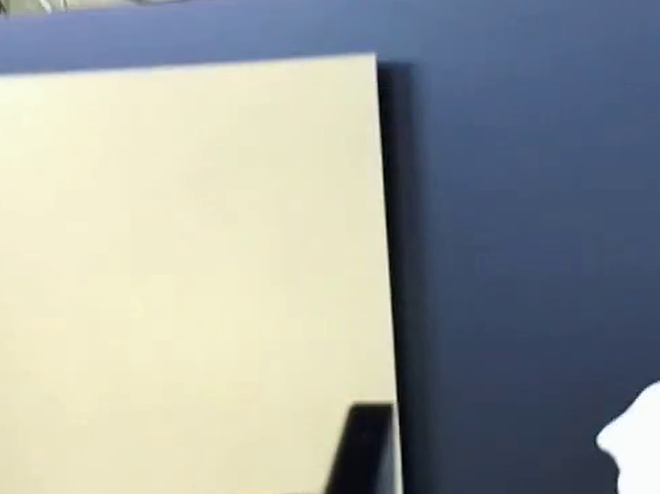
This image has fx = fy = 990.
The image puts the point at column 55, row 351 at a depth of 0.610 metres.
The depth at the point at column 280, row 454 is 0.530 metres.
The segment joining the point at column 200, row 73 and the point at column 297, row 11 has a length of 0.064 metres.
